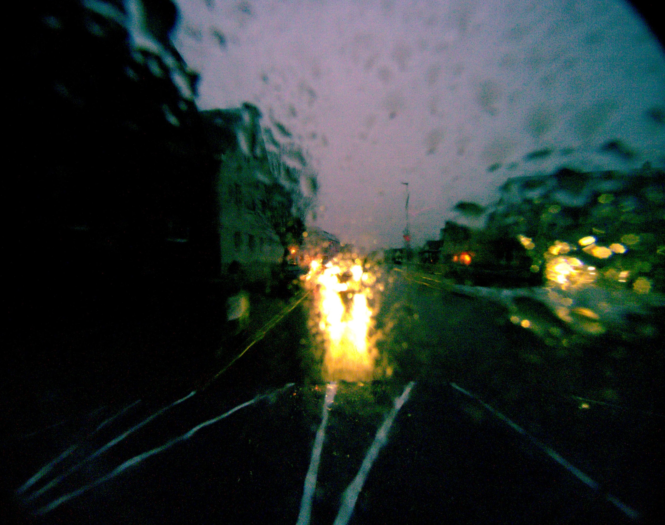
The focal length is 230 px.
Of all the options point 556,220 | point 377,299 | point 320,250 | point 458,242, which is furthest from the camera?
point 320,250

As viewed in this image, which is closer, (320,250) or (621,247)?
(621,247)

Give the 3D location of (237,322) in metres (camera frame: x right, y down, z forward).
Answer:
(-1.70, 1.01, 4.11)

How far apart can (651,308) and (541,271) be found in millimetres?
6652

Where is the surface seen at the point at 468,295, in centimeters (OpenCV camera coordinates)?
(581, 133, 1010)

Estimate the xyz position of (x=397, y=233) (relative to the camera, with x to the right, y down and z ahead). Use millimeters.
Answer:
(5872, -2949, 21610)

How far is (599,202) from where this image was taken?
2002 cm

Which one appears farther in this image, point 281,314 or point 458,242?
point 458,242

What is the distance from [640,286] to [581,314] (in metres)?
8.52

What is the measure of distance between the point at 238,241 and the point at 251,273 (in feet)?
7.90

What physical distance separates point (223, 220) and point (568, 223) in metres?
31.5

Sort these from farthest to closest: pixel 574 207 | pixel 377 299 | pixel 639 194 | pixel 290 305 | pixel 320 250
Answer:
1. pixel 320 250
2. pixel 574 207
3. pixel 639 194
4. pixel 377 299
5. pixel 290 305

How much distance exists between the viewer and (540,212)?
27.7m

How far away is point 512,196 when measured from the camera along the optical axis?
32098 millimetres

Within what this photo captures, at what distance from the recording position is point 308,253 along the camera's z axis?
76.1 m

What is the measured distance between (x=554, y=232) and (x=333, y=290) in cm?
2626

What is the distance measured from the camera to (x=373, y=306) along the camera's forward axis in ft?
28.6

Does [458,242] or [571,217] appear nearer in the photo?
[571,217]

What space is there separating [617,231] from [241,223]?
1154 inches

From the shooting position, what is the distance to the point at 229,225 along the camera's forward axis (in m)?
13.1

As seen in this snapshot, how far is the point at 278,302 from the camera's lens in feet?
31.8

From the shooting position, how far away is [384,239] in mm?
21775

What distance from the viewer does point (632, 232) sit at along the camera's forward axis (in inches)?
747
